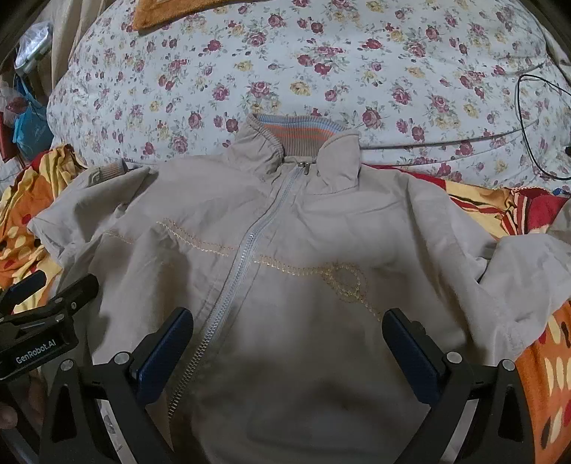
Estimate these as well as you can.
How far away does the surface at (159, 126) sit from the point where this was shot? ~31.7 centimetres.
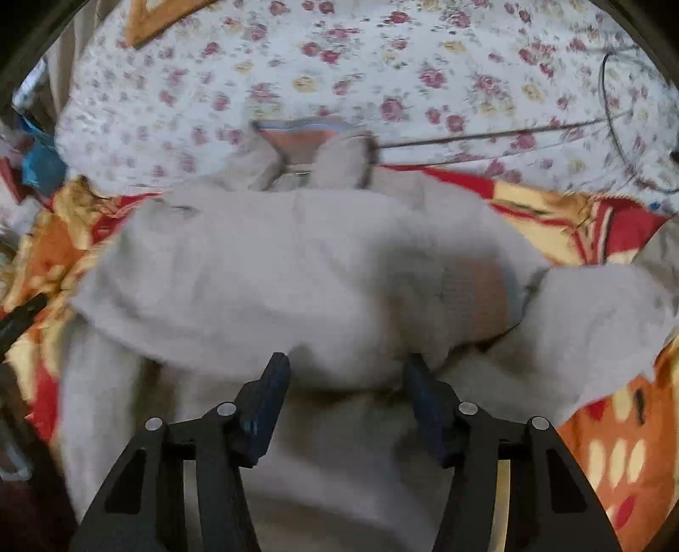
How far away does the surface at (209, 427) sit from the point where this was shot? ~6.3 centimetres.
